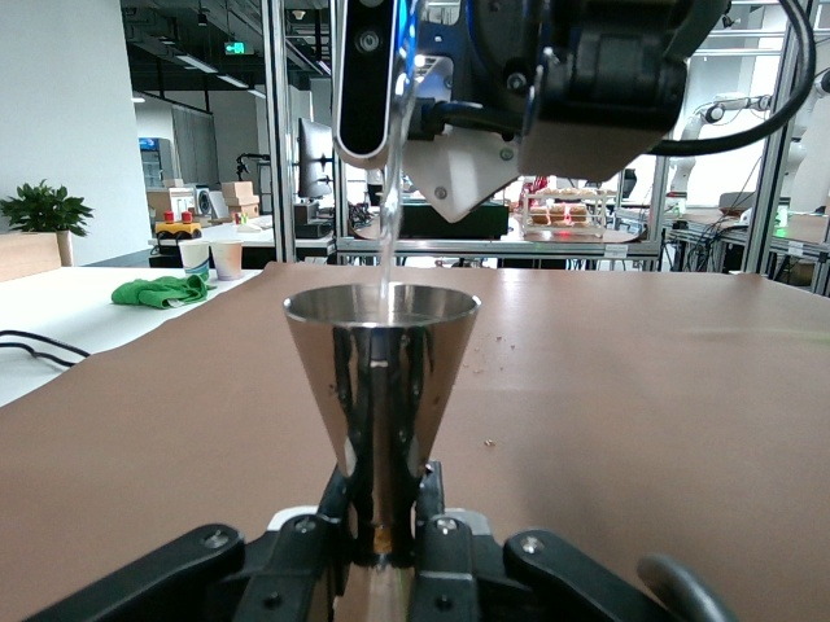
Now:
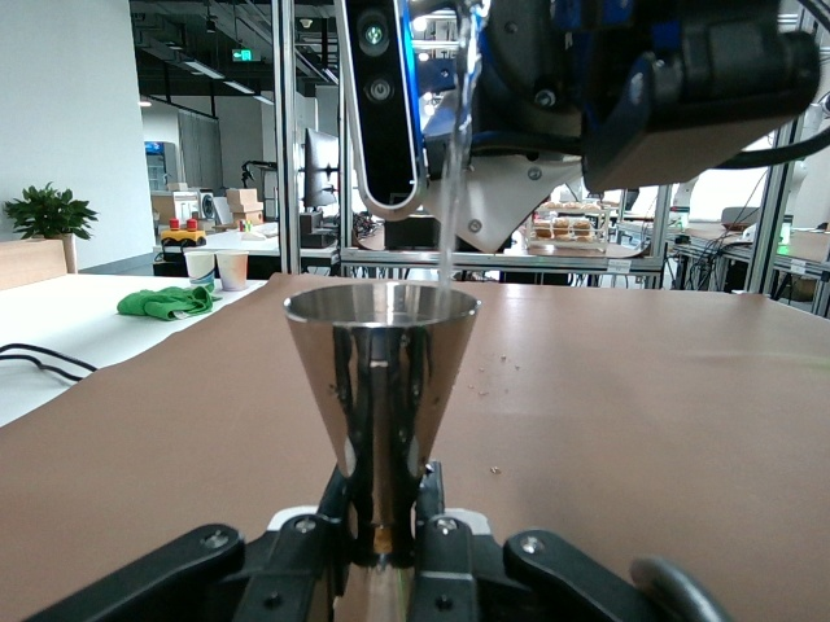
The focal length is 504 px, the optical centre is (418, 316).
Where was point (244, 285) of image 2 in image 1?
[239, 274]
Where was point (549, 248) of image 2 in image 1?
[546, 234]
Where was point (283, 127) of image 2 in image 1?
[275, 117]
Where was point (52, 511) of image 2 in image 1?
[42, 488]
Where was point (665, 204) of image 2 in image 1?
[662, 190]
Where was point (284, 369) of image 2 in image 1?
[278, 352]
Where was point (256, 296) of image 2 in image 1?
[251, 284]
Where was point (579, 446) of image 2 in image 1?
[574, 419]
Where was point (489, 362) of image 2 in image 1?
[485, 342]
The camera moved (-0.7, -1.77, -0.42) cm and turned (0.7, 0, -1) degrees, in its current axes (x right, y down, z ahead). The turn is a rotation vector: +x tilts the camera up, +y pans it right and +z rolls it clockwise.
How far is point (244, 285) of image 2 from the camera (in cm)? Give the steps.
In image 1: (239, 274)
Lens distortion: small
Corrected for the turn = (239, 274) rotated by (-0.7, 0, 1) degrees = (240, 277)
Disparity in y = 277 - 285 = -8 px, too small to triangulate
Depth ≈ 118.2 cm
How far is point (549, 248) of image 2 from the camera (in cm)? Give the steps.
In image 1: (546, 234)
Lens distortion: small
Corrected for the turn = (546, 234) rotated by (-0.7, 0, 1) degrees = (547, 243)
Disparity in y = 243 - 248 = -5 px, too small to triangulate
Depth ≈ 202.3 cm
